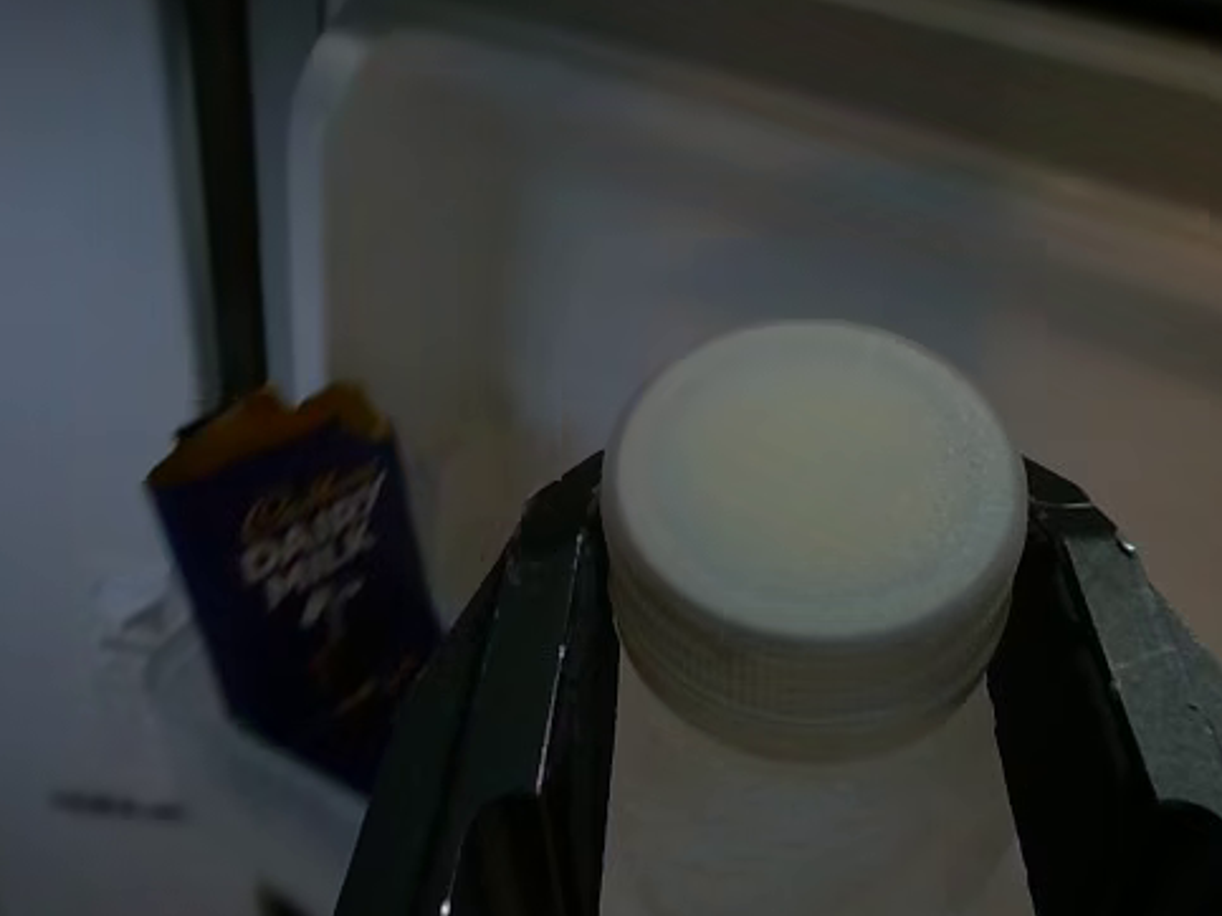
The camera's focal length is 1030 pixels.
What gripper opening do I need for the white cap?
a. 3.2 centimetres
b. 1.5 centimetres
a
